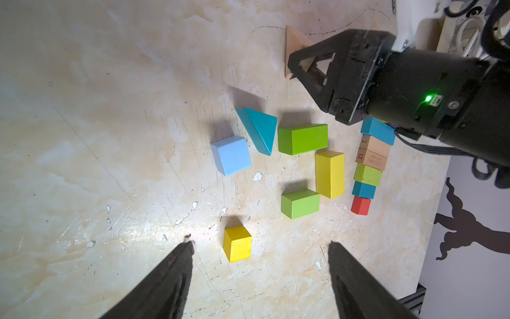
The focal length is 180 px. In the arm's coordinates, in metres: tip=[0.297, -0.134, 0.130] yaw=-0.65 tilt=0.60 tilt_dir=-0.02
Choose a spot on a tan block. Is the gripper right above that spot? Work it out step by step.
Tan block: pixel (367, 157)
Where the gripper would land: (205, 188)
Error right in the picture ≈ 0.280 m
Error up in the picture ≈ 0.013 m
Picture right, in the arm's axes = (cos(yaw), sin(yaw)) = (cos(-0.65), sin(-0.65)) = (0.796, -0.605)
Picture up, in the arm's axes = (-sin(yaw), cos(yaw)) = (0.605, 0.796)
Move = error right × picture right + error up × picture up = 0.280 × (0.796, -0.605) + 0.013 × (0.605, 0.796) = (0.231, -0.159) m
New position = tip + move = (0.297, -0.134) + (0.231, -0.159) = (0.528, -0.293) m
Length of the move = √(0.231² + (-0.159)²) = 0.280 m
Lined up (within 0.02 m)? 0.280 ≥ 0.02, so no
